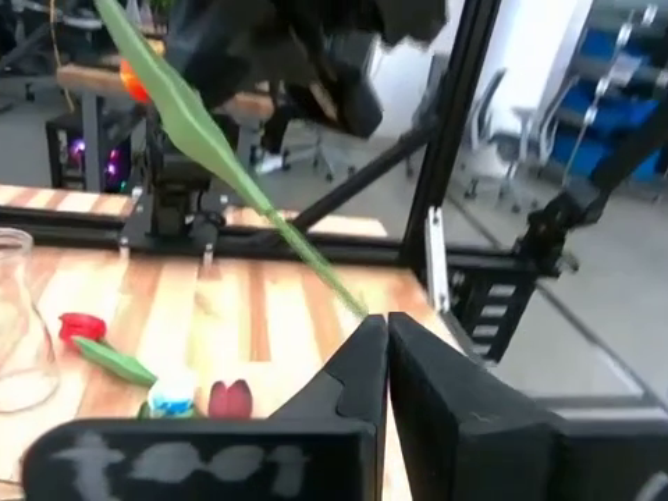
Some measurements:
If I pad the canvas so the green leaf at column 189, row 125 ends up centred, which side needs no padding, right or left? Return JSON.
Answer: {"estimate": "right"}
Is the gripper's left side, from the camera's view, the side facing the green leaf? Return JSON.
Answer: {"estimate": "yes"}
